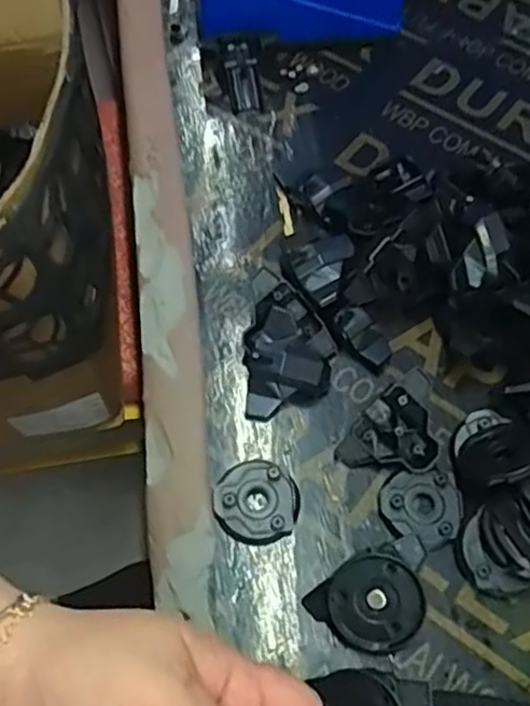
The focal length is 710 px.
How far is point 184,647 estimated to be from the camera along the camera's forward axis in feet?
0.831

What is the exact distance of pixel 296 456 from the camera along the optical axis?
375 mm

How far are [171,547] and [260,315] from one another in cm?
13.1

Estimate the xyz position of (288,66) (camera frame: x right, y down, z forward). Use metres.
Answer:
(0.017, -0.205, 0.506)

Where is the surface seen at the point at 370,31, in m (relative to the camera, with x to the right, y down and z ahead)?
(0.075, -0.231, 0.506)

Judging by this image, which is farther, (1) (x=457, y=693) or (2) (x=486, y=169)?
(2) (x=486, y=169)

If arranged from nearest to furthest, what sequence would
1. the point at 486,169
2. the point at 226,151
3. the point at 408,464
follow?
the point at 408,464
the point at 486,169
the point at 226,151

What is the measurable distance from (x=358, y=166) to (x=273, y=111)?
74 mm

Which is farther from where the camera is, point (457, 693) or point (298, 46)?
point (298, 46)

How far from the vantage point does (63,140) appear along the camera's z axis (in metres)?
0.459

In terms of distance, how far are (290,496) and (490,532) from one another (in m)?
0.097

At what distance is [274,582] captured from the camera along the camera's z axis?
35.0 centimetres

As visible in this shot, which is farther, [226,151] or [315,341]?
[226,151]

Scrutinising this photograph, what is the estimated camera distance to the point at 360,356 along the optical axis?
40.1 centimetres

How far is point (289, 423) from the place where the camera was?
0.388 m

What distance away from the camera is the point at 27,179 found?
424 mm

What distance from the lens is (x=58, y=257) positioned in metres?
0.476

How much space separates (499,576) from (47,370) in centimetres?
35.3

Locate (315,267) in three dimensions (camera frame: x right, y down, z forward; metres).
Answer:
(0.028, -0.048, 0.397)

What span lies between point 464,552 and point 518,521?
0.031 m

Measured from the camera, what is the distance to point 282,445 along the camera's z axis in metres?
0.379

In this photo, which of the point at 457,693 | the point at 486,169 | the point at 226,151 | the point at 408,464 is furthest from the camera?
the point at 226,151

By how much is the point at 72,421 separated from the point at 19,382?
9.9 centimetres
